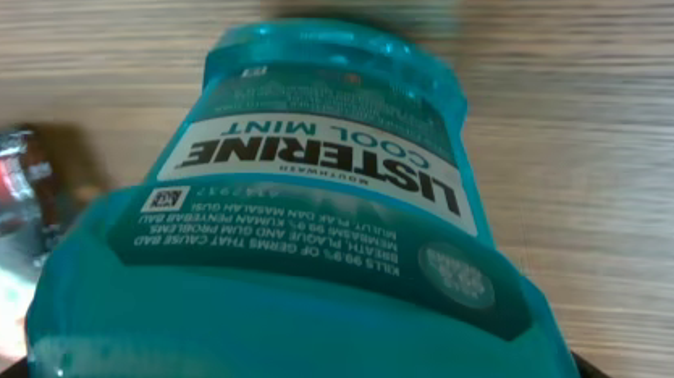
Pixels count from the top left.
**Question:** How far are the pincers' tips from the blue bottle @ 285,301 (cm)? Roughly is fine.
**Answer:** 4 cm from the fingertips.

